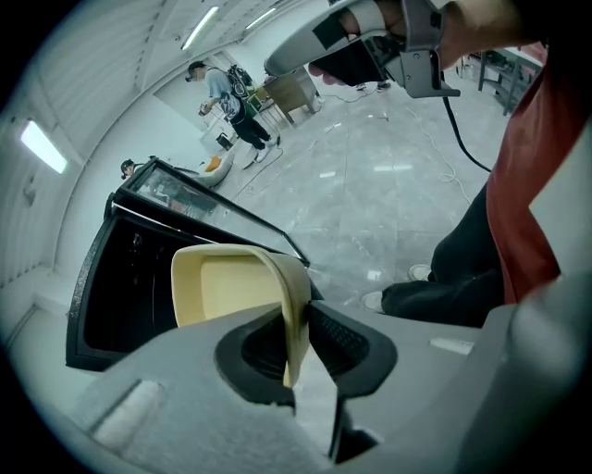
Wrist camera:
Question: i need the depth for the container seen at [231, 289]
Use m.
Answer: 0.138 m

